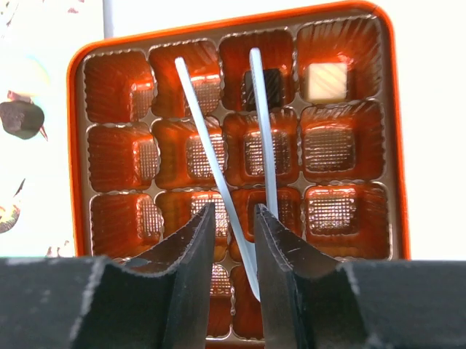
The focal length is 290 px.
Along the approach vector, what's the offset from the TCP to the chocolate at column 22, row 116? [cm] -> 9.2 cm.
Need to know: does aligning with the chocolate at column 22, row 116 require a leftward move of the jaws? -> Yes.
